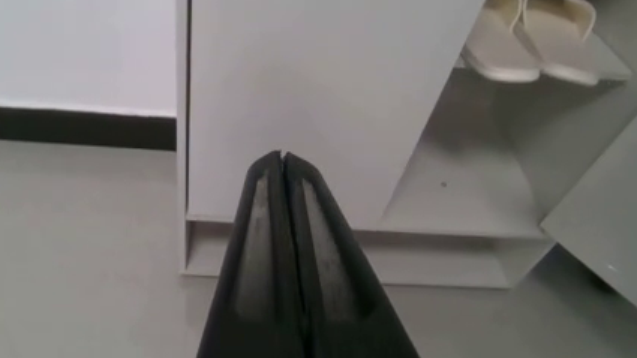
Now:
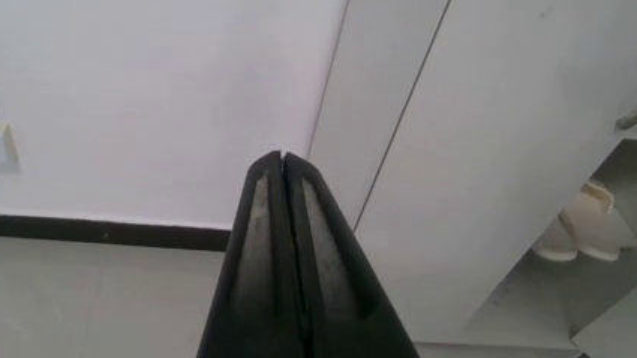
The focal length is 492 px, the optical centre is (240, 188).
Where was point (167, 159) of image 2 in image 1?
[11, 4]
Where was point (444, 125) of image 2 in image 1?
out of view
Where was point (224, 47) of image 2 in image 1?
out of view
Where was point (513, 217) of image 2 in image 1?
out of view
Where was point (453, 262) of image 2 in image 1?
[353, 71]
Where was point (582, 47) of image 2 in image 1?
out of view
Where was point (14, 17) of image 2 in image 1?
out of view
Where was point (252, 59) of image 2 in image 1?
out of view
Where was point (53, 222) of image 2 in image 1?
out of view
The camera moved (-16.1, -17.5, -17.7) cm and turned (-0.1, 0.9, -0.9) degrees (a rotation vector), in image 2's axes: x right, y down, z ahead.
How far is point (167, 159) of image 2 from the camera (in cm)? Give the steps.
Match in image 1: (11, 4)
Lens distortion: small
Corrected for the turn = (11, 4) rotated by (0.1, -0.9, 0.9) degrees = (4, -2)
Shift in x = 4 - 167 = -163 px
Pixels from centre = 4 - 240 = -236 px
Depth = (focal length · move right - pixels from centre · move ahead) / shift = (492 · (-16.1) - (-236) · (-17.7)) / (-163) = (-7921.2 - 4177.2) / (-163) = -12098.4 / (-163) = 74.2 cm
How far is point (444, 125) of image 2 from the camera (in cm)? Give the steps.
Match in image 1: out of view, so can't triangulate
Depth by eye ≈ 40.8 cm
